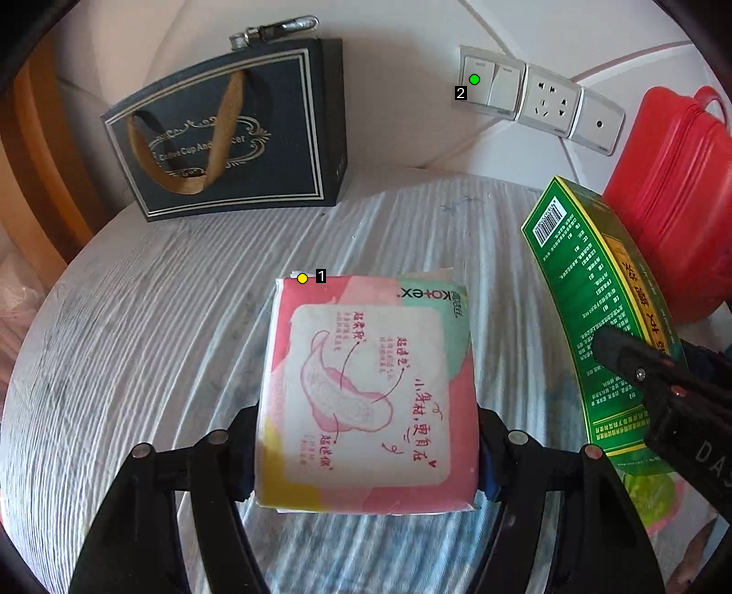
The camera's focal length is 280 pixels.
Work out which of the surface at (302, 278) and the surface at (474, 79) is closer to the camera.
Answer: the surface at (302, 278)
